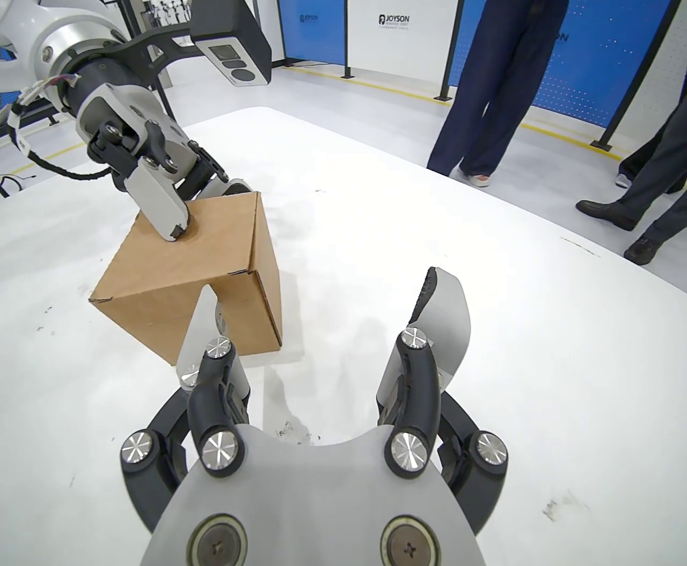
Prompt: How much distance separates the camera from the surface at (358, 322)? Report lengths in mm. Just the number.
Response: 197

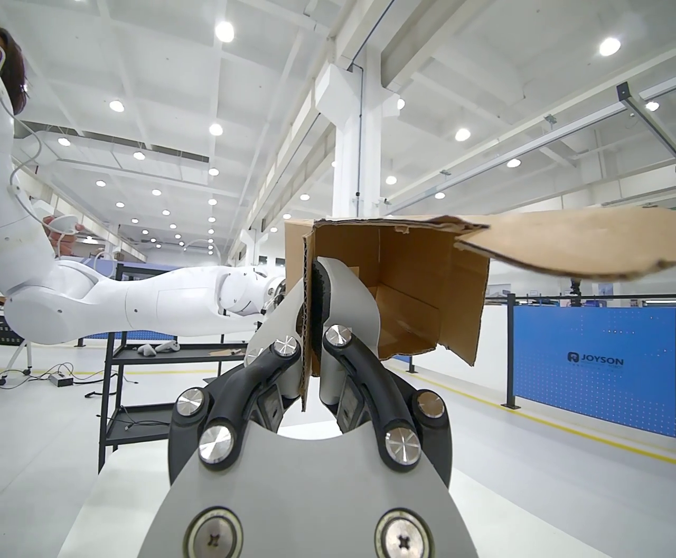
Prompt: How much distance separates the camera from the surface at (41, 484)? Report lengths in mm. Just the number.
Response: 1126

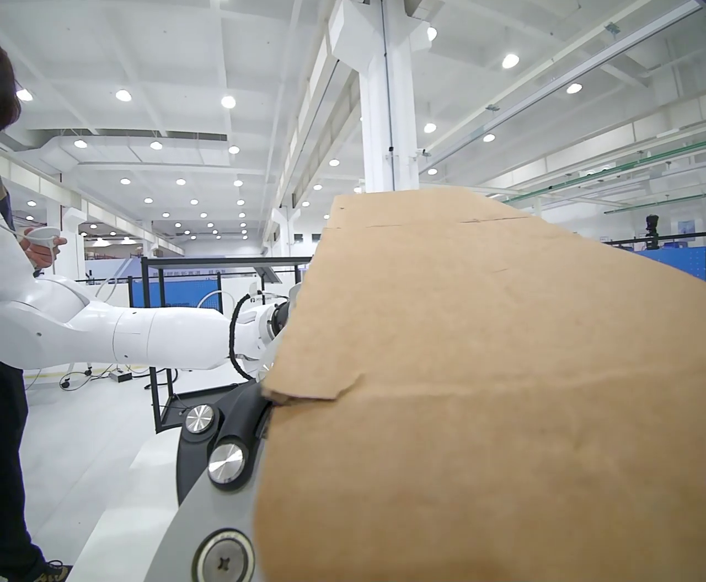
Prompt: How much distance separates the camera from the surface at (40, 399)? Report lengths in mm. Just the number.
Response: 2223

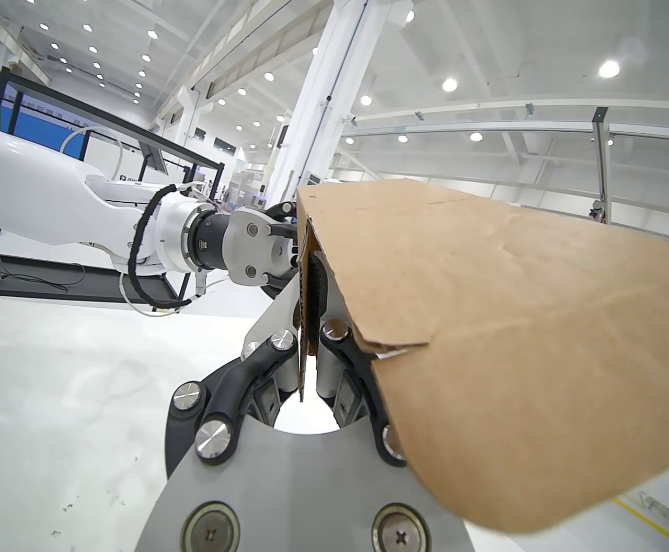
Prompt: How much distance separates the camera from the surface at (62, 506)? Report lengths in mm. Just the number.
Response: 188

